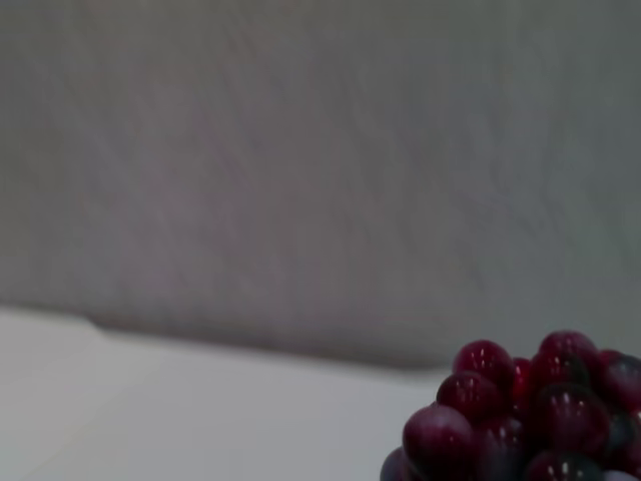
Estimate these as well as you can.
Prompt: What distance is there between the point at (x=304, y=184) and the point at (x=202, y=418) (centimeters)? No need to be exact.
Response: 23 cm

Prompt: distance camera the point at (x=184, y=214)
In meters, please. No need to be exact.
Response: 0.61 m

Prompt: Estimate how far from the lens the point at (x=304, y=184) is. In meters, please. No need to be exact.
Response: 0.57 m

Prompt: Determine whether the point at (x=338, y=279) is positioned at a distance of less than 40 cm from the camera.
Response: no

